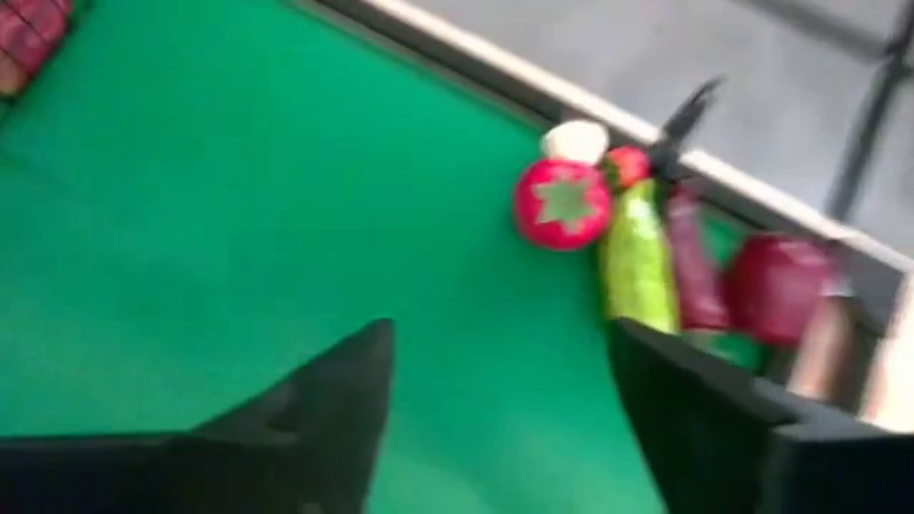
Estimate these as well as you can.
After mirroring the image top-to-bottom, on which side of the gripper, right or left, would the red tomato @ [563, 202] sit?
=> right
If the hand sits mid-frame, which side of it, right or left, has more room to spare because of the green cucumber @ [636, 264]?
=> left
